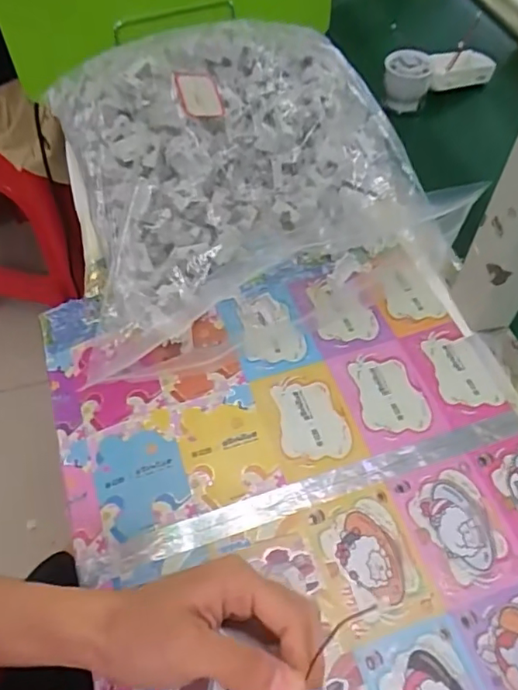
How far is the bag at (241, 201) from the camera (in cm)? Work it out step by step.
Endpoints: (96, 323), (449, 209)
Real size: about 34.1 cm
Apparent size = sqrt((449 - 96)^2 + (323 - 209)^2) = 371 px
Focal length: about 560 px
Distance = focal length * real size / apparent size = 560 * 34.1 / 371 = 51.5 cm
